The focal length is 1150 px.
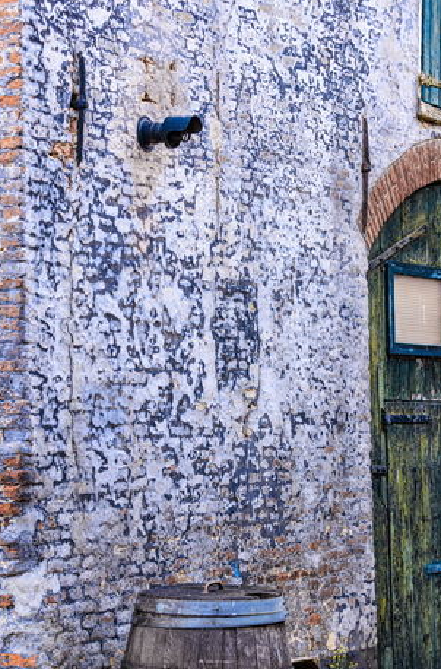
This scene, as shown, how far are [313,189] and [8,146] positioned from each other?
2.19m

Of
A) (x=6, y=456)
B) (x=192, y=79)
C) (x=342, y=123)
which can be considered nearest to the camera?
(x=6, y=456)

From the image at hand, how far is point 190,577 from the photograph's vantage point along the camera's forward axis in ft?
17.8

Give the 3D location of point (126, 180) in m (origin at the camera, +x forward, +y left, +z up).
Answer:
(5.25, 0.43, 0.70)

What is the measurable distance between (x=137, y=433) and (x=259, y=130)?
1.85m

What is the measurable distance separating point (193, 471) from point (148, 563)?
1.72 feet

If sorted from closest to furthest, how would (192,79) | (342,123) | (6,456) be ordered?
(6,456)
(192,79)
(342,123)

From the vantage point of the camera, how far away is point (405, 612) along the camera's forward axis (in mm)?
7017

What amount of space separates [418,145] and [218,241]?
6.99 feet

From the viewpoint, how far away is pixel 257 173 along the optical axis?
239 inches

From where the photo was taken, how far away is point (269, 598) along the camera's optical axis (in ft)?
15.6

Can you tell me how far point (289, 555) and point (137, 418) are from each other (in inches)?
55.0

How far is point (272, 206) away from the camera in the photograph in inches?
243

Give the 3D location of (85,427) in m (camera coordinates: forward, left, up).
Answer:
(4.94, 0.58, -0.40)

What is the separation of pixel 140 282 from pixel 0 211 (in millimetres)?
801

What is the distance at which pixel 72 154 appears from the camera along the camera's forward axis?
499 centimetres

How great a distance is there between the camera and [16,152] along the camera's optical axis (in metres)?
4.75

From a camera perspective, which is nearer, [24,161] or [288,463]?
[24,161]

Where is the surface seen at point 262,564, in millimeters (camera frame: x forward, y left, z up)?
(5879, -214, -1181)

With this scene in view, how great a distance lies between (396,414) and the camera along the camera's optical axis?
7.09 metres

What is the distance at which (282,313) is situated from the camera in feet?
20.3

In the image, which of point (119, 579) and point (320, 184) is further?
point (320, 184)
